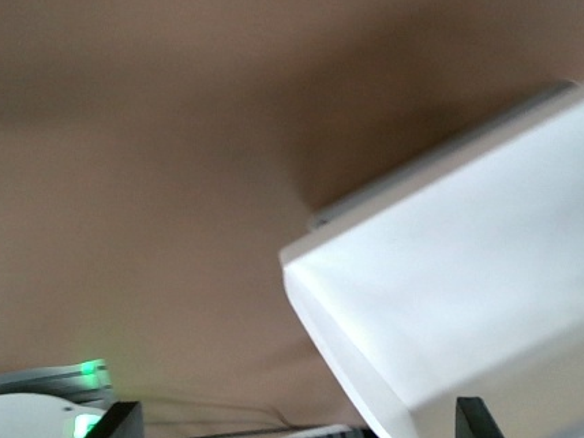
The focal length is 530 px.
As the crow flies, the surface at (396, 360) to the surface at (154, 7) is 29 centimeters.
The camera sees the surface at (148, 137) at a depth of 44 centimeters.
The surface at (444, 429) lies at a distance from the surface at (359, 171) of about 25 centimeters.
Of the surface at (216, 325) and the surface at (444, 429), the one with the larger depth is the surface at (216, 325).
Measured from the camera, the surface at (359, 171) is 51 centimeters away.
Along the camera's viewing axis, the surface at (396, 360) is 33 centimeters out.
Measured point to point, the surface at (148, 137) and the surface at (216, 325) are 26 centimeters apart.
